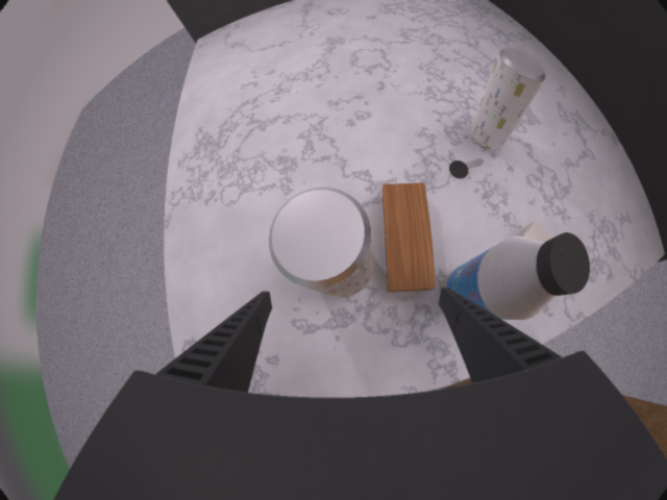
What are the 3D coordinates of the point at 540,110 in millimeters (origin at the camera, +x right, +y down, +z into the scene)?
(337, -227, 273)

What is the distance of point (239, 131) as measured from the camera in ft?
1.13

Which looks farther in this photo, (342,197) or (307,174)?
(307,174)

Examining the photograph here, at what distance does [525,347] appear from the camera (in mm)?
70

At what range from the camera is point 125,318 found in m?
1.34

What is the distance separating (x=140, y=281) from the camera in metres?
1.38

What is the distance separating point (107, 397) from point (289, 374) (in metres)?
2.29

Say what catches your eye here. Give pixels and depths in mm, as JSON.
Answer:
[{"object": "can", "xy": [323, 242], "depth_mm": 151}, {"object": "key", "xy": [463, 168], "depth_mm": 270}, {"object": "bottle", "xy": [522, 275], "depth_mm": 110}, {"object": "block", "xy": [408, 238], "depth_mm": 237}]

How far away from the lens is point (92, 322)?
4.613ft

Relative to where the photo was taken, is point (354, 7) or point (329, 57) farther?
point (354, 7)

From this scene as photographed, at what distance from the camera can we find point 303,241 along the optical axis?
15.4cm

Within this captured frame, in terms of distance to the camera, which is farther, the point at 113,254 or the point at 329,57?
the point at 113,254

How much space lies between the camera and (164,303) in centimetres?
130.3

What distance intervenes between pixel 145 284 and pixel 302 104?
1644 mm

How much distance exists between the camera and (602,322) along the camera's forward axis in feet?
2.74

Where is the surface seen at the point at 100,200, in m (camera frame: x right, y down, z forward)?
(-2.255, -0.479, 1.703)

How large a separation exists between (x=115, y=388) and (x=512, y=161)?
244.8cm

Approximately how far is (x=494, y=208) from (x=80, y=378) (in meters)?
3.06
